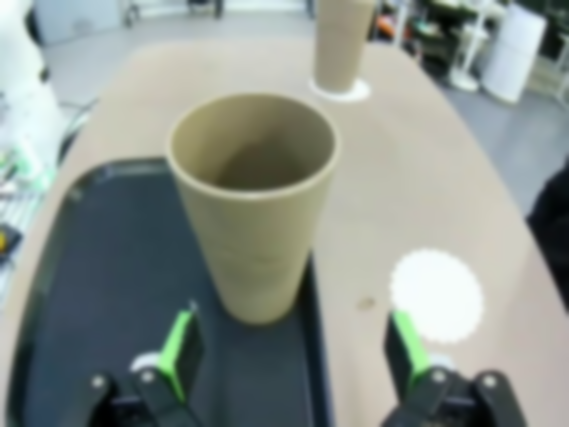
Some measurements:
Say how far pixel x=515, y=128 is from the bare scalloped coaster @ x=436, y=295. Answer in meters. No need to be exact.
2.5 meters

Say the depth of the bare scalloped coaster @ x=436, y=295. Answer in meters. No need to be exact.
0.3 meters

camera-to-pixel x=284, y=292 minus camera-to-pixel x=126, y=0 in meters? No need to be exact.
-2.8 meters

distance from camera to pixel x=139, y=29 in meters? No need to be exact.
3.0 meters

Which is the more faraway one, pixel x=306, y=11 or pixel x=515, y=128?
pixel x=306, y=11

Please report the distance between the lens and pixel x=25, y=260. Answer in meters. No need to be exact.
0.3 meters

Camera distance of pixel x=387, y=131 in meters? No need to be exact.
0.5 meters

